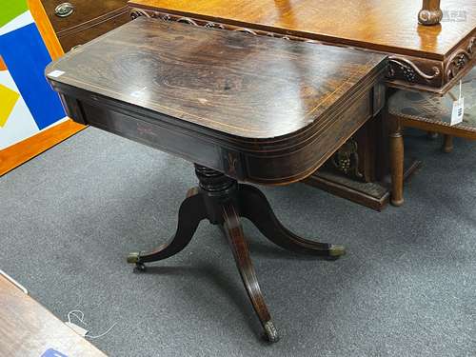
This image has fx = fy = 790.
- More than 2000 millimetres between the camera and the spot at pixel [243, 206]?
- Yes.
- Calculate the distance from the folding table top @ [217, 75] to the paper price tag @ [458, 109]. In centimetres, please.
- Around 81.2 centimetres, point to point.
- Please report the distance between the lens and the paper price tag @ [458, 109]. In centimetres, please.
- 255.1 centimetres from the camera.
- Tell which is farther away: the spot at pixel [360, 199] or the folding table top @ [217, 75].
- The spot at pixel [360, 199].
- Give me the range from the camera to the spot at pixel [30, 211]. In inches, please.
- About 132.0 inches from the camera.
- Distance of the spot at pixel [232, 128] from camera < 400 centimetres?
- Yes.
